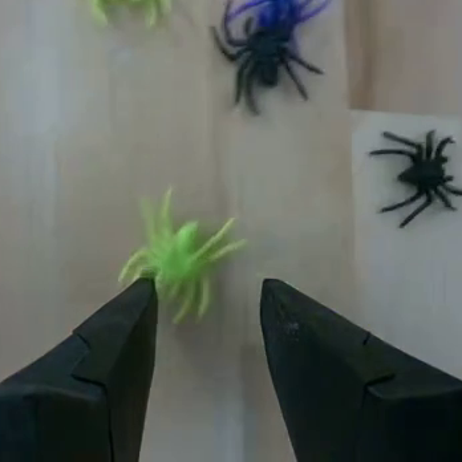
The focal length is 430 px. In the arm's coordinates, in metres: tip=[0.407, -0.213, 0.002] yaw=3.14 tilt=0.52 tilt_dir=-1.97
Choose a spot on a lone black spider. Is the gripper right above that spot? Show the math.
Lone black spider: pixel (424, 177)
Where the gripper would land: (202, 300)
Gap right in the image ≈ 0.074 m
Gap up in the image ≈ 0.038 m
Image right, in the arm's axes = (cos(yaw), sin(yaw)) = (cos(3.14), sin(3.14)) = (-1.000, 0.002)
Image up, in the arm's axes = (-sin(yaw), cos(yaw)) = (-0.002, -1.000)
Move = gap right × image right + gap up × image up = 0.074 × (-1.000, 0.002) + 0.038 × (-0.002, -1.000) = (-0.074, -0.038) m
Target = tip + move = (0.407, -0.213) + (-0.074, -0.038) = (0.333, -0.251) m
Distance to move = √((-0.074)² + (-0.038)²) = 0.083 m
Lined up (within 0.02 m)? 0.083 ≥ 0.02, so no
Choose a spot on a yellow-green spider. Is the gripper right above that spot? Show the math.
Yellow-green spider: pixel (178, 255)
Where the gripper would land: (202, 300)
Gap right in the image ≈ -0.007 m
Gap up in the image ≈ 0.012 m
Image right, in the arm's axes = (cos(yaw), sin(yaw)) = (cos(3.14), sin(3.14)) = (-1.000, 0.002)
Image up, in the arm's axes = (-sin(yaw), cos(yaw)) = (-0.002, -1.000)
Move = gap right × image right + gap up × image up = -0.007 × (-1.000, 0.002) + 0.012 × (-0.002, -1.000) = (0.007, -0.012) m
Target = tip + move = (0.407, -0.213) + (0.007, -0.012) = (0.414, -0.225) m
Distance to move = √(0.007² + (-0.012)²) = 0.014 m
Lined up (within 0.02 m)? 0.014 < 0.02, so yes
